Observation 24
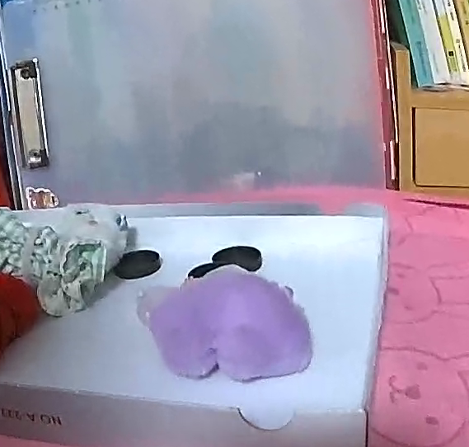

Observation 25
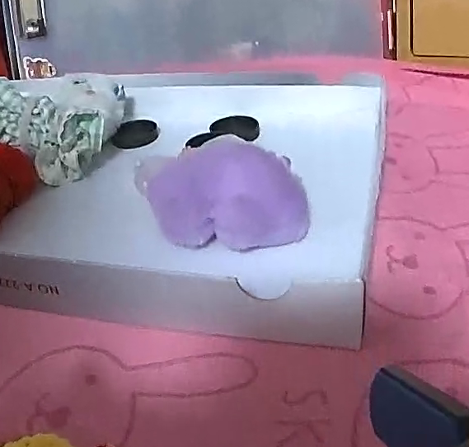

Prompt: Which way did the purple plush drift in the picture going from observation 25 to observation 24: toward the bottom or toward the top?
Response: toward the bottom

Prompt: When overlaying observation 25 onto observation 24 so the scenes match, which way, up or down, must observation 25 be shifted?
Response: down

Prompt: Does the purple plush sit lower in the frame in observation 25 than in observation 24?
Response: no

